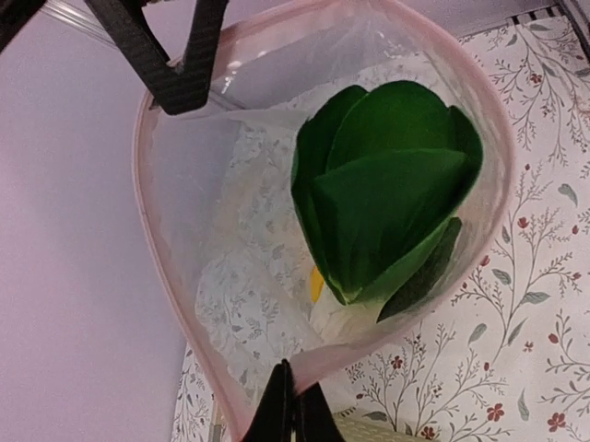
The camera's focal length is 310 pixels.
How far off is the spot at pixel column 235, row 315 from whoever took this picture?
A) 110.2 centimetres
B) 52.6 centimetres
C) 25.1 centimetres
B
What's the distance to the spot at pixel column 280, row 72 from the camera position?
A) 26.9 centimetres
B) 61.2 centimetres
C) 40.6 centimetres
B
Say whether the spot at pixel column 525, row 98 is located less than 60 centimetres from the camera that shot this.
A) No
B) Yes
B
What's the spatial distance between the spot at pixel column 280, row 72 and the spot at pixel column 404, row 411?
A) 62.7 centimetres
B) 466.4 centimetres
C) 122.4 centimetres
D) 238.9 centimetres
A
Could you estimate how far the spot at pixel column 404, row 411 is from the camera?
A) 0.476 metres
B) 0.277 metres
B
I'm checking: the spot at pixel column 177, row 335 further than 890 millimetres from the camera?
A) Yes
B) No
B
